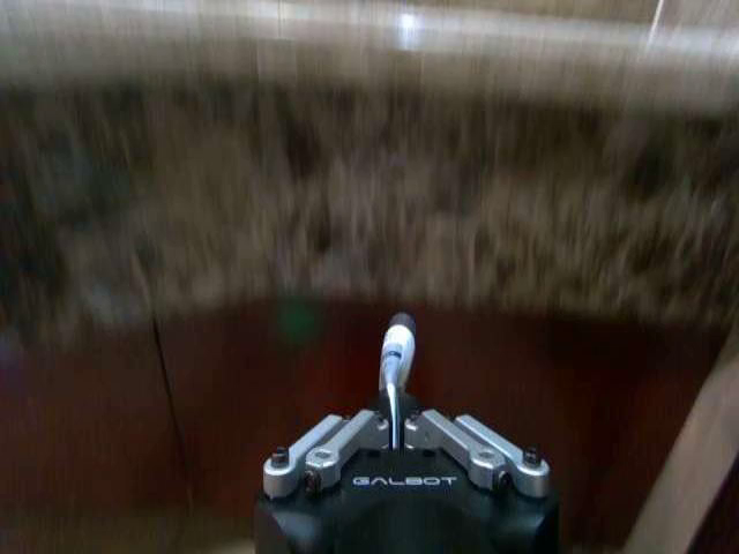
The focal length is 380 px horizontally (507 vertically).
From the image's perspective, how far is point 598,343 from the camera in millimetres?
469

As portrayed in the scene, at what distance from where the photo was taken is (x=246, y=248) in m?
0.402

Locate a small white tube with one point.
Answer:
(396, 346)

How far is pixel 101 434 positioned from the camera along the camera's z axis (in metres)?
0.565

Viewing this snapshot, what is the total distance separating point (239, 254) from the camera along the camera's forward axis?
0.402 m
